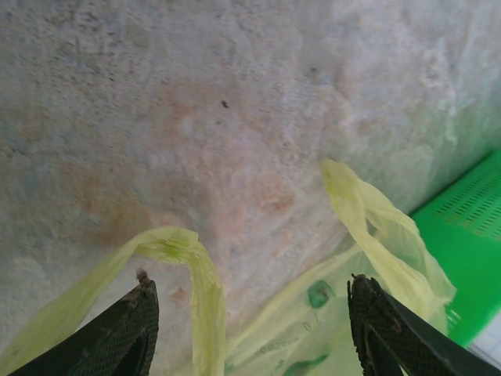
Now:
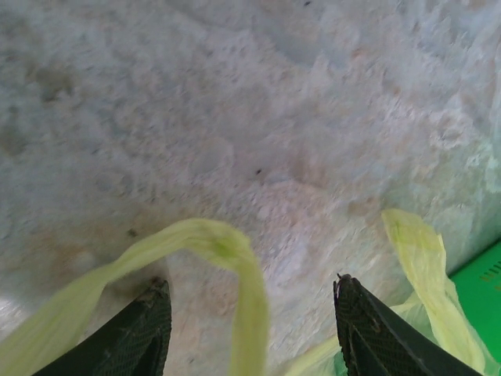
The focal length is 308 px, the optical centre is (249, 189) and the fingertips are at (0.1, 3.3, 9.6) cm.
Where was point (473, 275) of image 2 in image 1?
[428, 213]
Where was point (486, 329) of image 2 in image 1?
[441, 255]
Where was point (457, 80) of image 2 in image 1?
[446, 22]
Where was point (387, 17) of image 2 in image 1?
out of view
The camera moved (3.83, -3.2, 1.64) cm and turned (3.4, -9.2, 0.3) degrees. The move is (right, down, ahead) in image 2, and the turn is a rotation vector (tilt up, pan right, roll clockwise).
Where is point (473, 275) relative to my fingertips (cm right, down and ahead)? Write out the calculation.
In image 1: (428, 213)
Lens distortion: small
Without the rotation = (428, 213) rotated by (-3.4, 9.2, -0.3) degrees = (503, 234)
Shift in y = 234 − 275 = -41 px
Pixels from centre = 234 − 189 = 45 px
Depth = (focal length × move down − pixels from centre × move ahead) ÷ shift = (308 × (-3.2) − 45 × 1.64) ÷ (-41) = (-985.6 − 73.8) ÷ (-41) = -1059.4 ÷ (-41) = 25.8 cm
Right of the camera ≈ 19.0 cm
Down from the camera ≈ 7.3 cm
From the fingertips = (right, down, depth) − fingertips = (19.0, 7.3, 25.8) − (0.1, 3.3, 9.6) = (18.9, 4.0, 16.2) cm
Between the fingers? no
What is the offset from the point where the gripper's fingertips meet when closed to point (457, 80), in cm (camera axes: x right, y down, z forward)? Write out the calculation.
In image 1: (446, 22)
Lens distortion: small
Without the rotation = (446, 22) rotated by (-3.4, 9.2, -0.3) degrees = (515, 24)
Shift in x = 515 − 457 = 58 px
Pixels from centre = 515 − 249 = 266 px
Depth = (focal length × move right − pixels from centre × move ahead) ÷ shift = (308 × 3.83 − 266 × 1.64) ÷ 58 = (1179.64 − 436.24) ÷ 58 = 743.4 ÷ 58 = 12.8 cm
Right of the camera ≈ 8.8 cm
Down from the camera ≈ -4.6 cm
From the fingertips = (right, down, depth) − fingertips = (8.8, -4.6, 12.8) − (0.1, 3.3, 9.6) = (8.7, -7.9, 3.2) cm
Between the fingers? no
